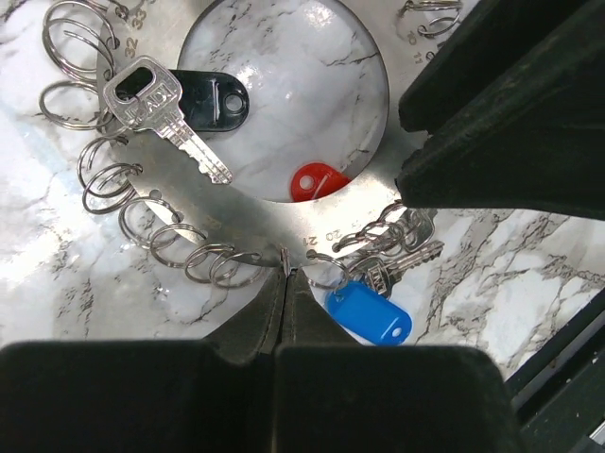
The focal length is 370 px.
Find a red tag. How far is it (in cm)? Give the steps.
Pixel: (316, 181)
Opposite edges: (290, 189), (339, 172)
Size in pixels = √((339 - 290)² + (189 - 172)²) = 52 px
True size ≈ 2.3 cm
Depth = focal length · true size / size in pixels = 370 · 2.3 / 52 = 16.4 cm
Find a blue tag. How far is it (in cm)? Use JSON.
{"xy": [355, 307], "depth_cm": 17.3}
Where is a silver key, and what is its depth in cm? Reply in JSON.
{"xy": [154, 110], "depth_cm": 12.9}
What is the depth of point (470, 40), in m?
0.08
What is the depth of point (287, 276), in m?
0.14
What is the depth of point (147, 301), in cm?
15.4
